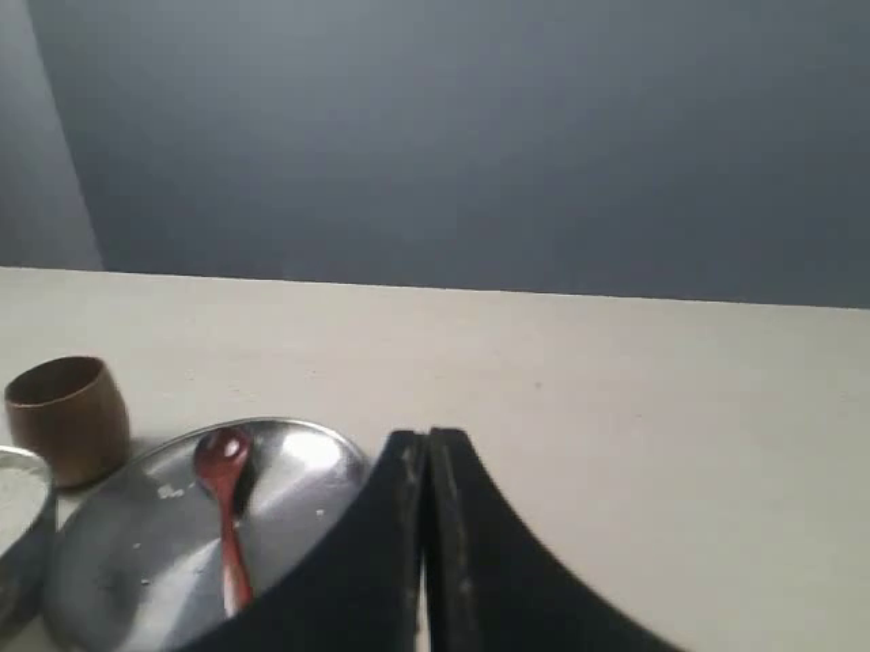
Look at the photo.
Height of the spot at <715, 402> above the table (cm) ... 0.0
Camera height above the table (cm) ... 32.0
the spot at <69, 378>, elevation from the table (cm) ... 6.6
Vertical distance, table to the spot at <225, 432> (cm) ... 2.5
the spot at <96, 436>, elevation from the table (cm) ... 4.0
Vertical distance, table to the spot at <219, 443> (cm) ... 2.3
